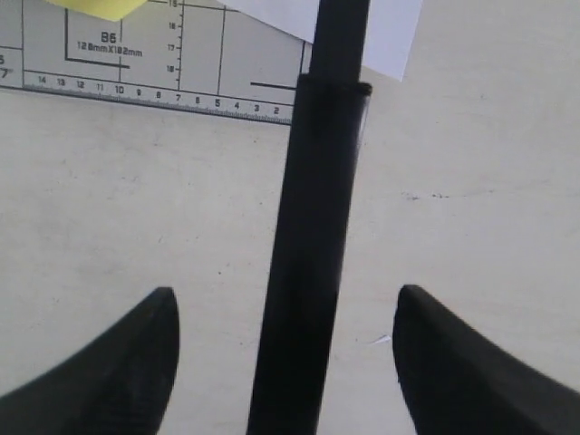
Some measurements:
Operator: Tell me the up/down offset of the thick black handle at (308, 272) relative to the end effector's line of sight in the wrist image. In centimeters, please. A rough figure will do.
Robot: 2 up
